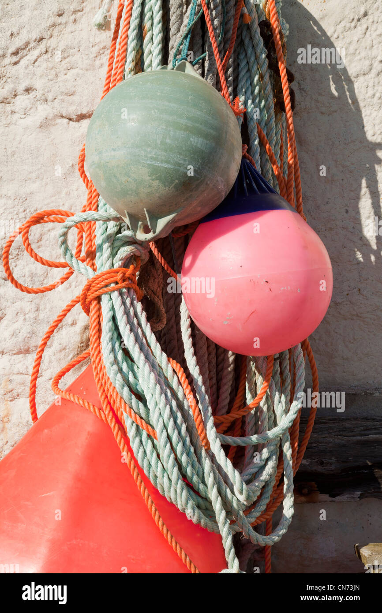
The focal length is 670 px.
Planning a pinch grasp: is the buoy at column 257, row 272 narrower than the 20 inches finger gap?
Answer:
yes
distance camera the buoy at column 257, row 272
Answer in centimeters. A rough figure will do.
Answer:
87 centimeters, roughly.
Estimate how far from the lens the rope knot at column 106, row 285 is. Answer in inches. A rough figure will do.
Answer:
38 inches or so.
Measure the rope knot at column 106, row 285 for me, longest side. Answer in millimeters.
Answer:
I'd say 92 millimeters.
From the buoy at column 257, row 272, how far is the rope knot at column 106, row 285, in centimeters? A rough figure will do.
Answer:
roughly 23 centimeters
